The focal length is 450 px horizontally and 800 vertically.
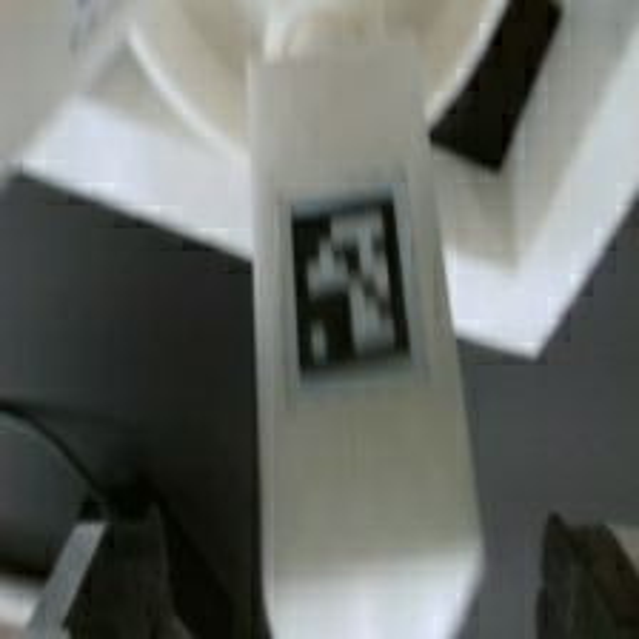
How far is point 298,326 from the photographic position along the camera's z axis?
3.24 inches

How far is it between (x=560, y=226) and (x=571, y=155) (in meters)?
0.014

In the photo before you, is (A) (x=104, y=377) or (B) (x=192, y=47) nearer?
(B) (x=192, y=47)

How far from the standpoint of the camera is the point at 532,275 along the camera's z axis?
0.140 m

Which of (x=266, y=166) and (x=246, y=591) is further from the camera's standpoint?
(x=246, y=591)

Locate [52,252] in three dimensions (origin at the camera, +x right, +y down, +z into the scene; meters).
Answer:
(-0.116, -0.015, 0.193)

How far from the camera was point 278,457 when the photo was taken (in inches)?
3.06

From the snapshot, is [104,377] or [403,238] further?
[104,377]

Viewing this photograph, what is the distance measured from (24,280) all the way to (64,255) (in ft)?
0.083

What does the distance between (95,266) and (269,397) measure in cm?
14.7

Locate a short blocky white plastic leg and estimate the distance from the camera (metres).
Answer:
(358,400), 0.079 metres

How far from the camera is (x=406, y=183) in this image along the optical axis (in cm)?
8.7

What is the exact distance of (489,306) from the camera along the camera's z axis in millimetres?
148

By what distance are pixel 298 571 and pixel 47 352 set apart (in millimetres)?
201

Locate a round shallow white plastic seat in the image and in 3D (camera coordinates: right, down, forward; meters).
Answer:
[158,101], at (-0.047, -0.034, 0.129)

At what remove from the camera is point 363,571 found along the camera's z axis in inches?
2.93

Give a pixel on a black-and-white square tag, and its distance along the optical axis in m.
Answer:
(349, 280), 0.084 m

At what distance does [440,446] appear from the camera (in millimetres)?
77

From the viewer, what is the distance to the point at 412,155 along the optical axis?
0.291ft

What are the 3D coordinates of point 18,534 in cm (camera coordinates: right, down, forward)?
(-21.5, 8.7, 31.7)
